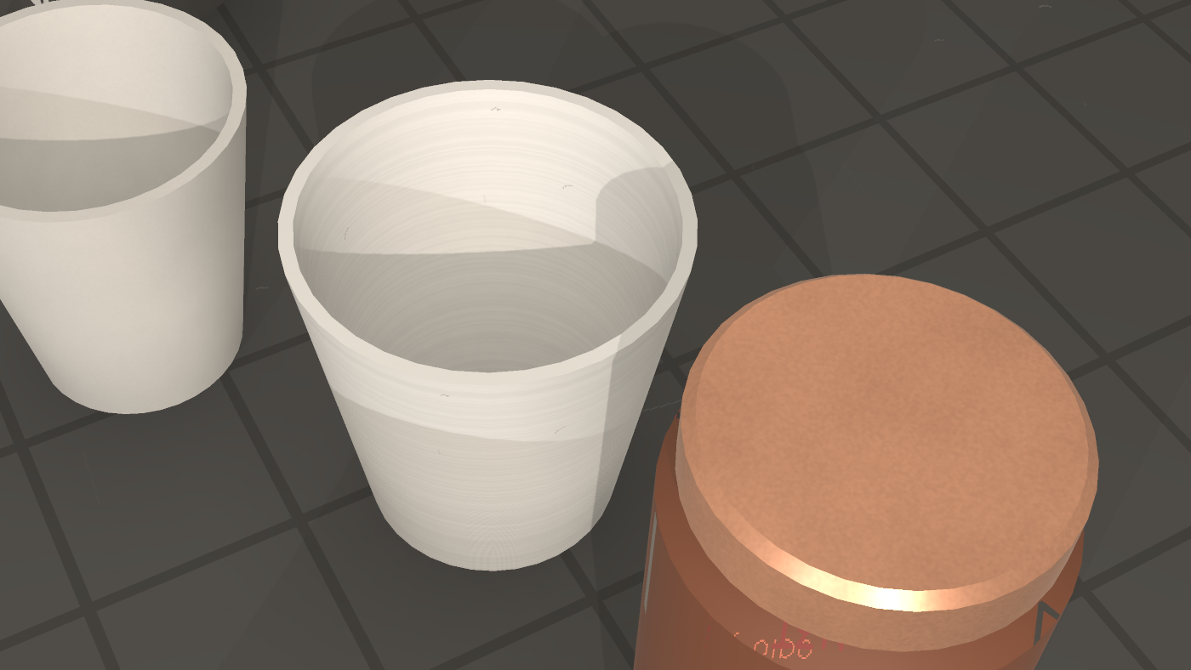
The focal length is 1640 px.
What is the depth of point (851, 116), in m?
0.480
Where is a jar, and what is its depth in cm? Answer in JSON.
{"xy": [867, 488], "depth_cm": 23.0}
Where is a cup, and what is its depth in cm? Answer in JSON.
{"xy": [103, 140], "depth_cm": 40.2}
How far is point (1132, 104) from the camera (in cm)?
48.8
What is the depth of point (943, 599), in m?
0.220
